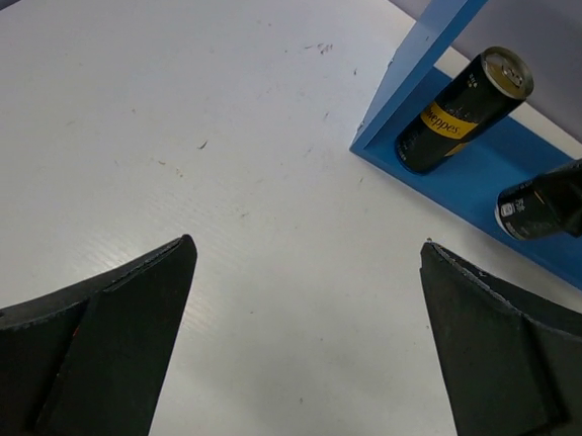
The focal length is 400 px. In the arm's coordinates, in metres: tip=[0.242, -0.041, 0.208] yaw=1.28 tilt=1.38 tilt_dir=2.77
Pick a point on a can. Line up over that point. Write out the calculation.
Can: at (496, 83)
Going straight down, the gripper lands at: (214, 332)
Offset right in the picture: about 0.174 m
Offset up in the picture: about 0.184 m
Picture right, in the arm's axes = (cos(yaw), sin(yaw)) = (cos(1.28), sin(1.28)) = (0.287, 0.958)
Picture up, in the arm's axes = (-sin(yaw), cos(yaw)) = (-0.958, 0.287)
Move = offset right * picture right + offset up * picture up = 0.174 * (0.287, 0.958) + 0.184 * (-0.958, 0.287) = (-0.126, 0.219) m
Target = tip + move = (0.242, -0.041) + (-0.126, 0.219) = (0.116, 0.178) m
Distance to move = sqrt((-0.126)^2 + 0.219^2) = 0.253 m
Lined up before the move (within 0.02 m)? 0.253 >= 0.02, so no
